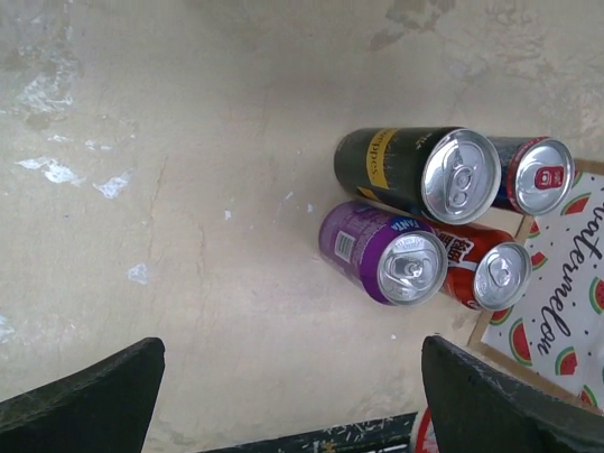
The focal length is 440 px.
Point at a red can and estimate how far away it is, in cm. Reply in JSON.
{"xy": [488, 266], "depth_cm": 31.9}
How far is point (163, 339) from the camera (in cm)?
36.9
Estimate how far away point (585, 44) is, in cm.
43.0
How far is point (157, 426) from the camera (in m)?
0.390
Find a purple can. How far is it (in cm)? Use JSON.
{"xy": [389, 252], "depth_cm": 28.9}
